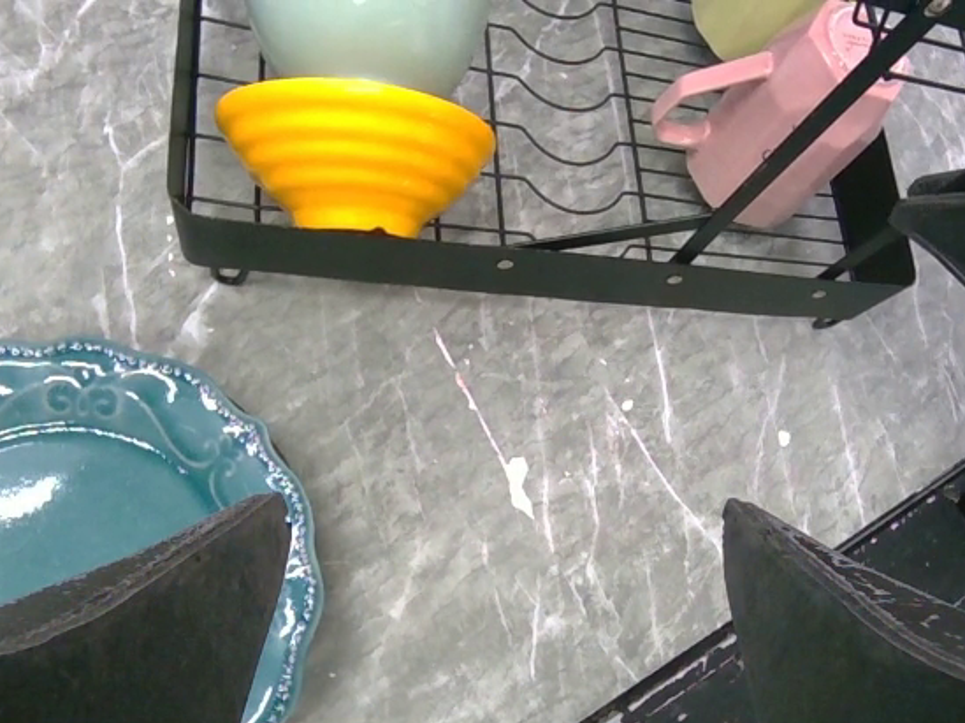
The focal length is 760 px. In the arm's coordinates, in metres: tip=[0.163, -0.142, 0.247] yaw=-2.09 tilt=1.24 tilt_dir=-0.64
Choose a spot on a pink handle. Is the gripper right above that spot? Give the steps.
Pink handle: pixel (675, 132)
Going straight down, the gripper lands at: (354, 616)
Gap right in the picture ≈ 0.156 m
Gap up in the picture ≈ 0.281 m
Picture right, in the arm's axes = (cos(yaw), sin(yaw)) = (cos(-2.09), sin(-2.09)) = (-0.496, -0.868)
Picture up, in the arm's axes = (-sin(yaw), cos(yaw)) = (0.868, -0.496)
Move = gap right × picture right + gap up × picture up = 0.156 × (-0.496, -0.868) + 0.281 × (0.868, -0.496) = (0.167, -0.275) m
Goal = tip + move = (0.163, -0.142) + (0.167, -0.275) = (0.330, -0.417) m
Distance to move = √(0.167² + (-0.275)²) = 0.322 m
Lined up (within 0.02 m)? 0.322 ≥ 0.02, so no
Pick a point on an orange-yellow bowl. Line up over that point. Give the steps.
Orange-yellow bowl: pixel (361, 150)
Going straight down, the gripper lands at: (354, 616)
Gap right in the picture ≈ -0.026 m
Gap up in the picture ≈ 0.177 m
Picture right, in the arm's axes = (cos(yaw), sin(yaw)) = (cos(-2.09), sin(-2.09)) = (-0.496, -0.868)
Picture up, in the arm's axes = (-sin(yaw), cos(yaw)) = (0.868, -0.496)
Move = gap right × picture right + gap up × picture up = -0.026 × (-0.496, -0.868) + 0.177 × (0.868, -0.496) = (0.167, -0.065) m
Goal = tip + move = (0.163, -0.142) + (0.167, -0.065) = (0.330, -0.207) m
Distance to move = √(0.167² + (-0.065)²) = 0.179 m
Lined up already (within 0.02 m)? 0.179 ≥ 0.02, so no
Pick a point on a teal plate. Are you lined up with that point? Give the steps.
Teal plate: pixel (4, 467)
Going straight down, the gripper lands at: (354, 616)
Gap right in the picture ≈ -0.148 m
Gap up in the picture ≈ 0.050 m
Picture right, in the arm's axes = (cos(yaw), sin(yaw)) = (cos(-2.09), sin(-2.09)) = (-0.496, -0.868)
Picture up, in the arm's axes = (-sin(yaw), cos(yaw)) = (0.868, -0.496)
Move = gap right × picture right + gap up × picture up = -0.148 × (-0.496, -0.868) + 0.050 × (0.868, -0.496) = (0.117, 0.104) m
Goal = tip + move = (0.163, -0.142) + (0.117, 0.104) = (0.280, -0.038) m
Distance to move = √(0.117² + 0.104²) = 0.157 m
Lined up (within 0.02 m)? 0.157 ≥ 0.02, so no
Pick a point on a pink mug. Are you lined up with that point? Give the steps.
Pink mug: pixel (774, 83)
Going straight down, the gripper lands at: (354, 616)
Gap right in the picture ≈ 0.181 m
Gap up in the picture ≈ 0.273 m
Picture right, in the arm's axes = (cos(yaw), sin(yaw)) = (cos(-2.09), sin(-2.09)) = (-0.496, -0.868)
Picture up, in the arm's axes = (-sin(yaw), cos(yaw)) = (0.868, -0.496)
Move = gap right × picture right + gap up × picture up = 0.181 × (-0.496, -0.868) + 0.273 × (0.868, -0.496) = (0.147, -0.293) m
Goal = tip + move = (0.163, -0.142) + (0.147, -0.293) = (0.310, -0.435) m
Distance to move = √(0.147² + (-0.293)²) = 0.328 m
Lined up (within 0.02 m)? 0.328 ≥ 0.02, so no
